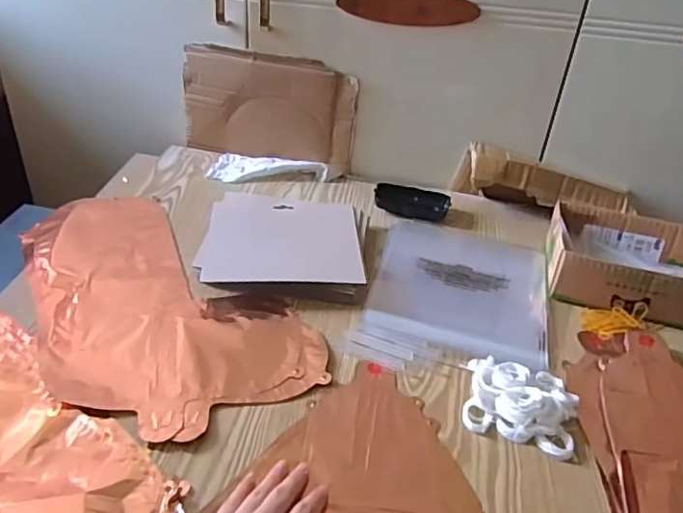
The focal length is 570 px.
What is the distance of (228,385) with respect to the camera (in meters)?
0.578

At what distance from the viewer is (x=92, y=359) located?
0.590 m

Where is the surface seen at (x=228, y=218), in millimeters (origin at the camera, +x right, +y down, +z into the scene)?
(-153, -53, 759)

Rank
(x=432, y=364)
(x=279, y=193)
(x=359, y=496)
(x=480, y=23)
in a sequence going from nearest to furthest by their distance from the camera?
(x=359, y=496) < (x=432, y=364) < (x=480, y=23) < (x=279, y=193)

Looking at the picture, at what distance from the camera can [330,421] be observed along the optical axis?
560mm

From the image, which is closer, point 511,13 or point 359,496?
point 359,496

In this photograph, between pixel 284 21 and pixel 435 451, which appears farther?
pixel 284 21

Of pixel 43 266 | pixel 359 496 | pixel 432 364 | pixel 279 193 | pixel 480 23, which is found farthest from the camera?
pixel 279 193

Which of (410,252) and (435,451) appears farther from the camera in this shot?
(410,252)

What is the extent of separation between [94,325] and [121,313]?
31mm

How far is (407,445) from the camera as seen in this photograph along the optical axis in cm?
54.9

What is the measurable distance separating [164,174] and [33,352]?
0.382 metres

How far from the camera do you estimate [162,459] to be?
1.685ft

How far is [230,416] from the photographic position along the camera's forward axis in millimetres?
556

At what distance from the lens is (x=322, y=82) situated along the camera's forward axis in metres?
0.847

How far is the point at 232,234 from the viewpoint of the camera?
2.414ft

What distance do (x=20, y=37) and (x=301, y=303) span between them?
0.754m

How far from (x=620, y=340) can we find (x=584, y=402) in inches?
4.34

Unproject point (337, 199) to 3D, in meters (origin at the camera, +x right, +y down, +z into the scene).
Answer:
(-0.007, -0.091, 0.869)

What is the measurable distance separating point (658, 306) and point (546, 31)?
1.272 ft

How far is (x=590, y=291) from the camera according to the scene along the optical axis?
0.702 m

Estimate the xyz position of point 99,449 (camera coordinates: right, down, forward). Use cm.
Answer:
(-21.4, 16.7, 51.2)

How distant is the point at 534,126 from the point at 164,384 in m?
0.637
